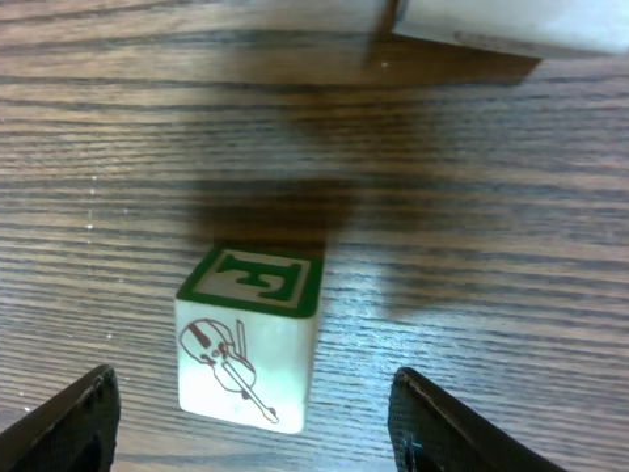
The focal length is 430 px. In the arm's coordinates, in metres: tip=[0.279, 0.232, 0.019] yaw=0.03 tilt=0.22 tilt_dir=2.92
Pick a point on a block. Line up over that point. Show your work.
Block: pixel (248, 295)
Where the gripper would land: (250, 390)
Gap right in the picture ≈ -0.001 m
Gap up in the picture ≈ 0.022 m
Picture right, in the arm's axes = (cos(yaw), sin(yaw)) = (cos(0.03), sin(0.03)) = (1.000, 0.030)
Picture up, in the arm's axes = (-sin(yaw), cos(yaw)) = (-0.030, 1.000)
Move = gap right · picture right + gap up · picture up = -0.001 · (1.000, 0.030) + 0.022 · (-0.030, 1.000) = (-0.002, 0.022) m
Goal = tip + move = (0.279, 0.232) + (-0.002, 0.022) = (0.277, 0.254) m
Length of the move = √((-0.002)² + 0.022²) = 0.022 m
Lined up before the move (within 0.02 m)? 0.022 ≥ 0.02, so no
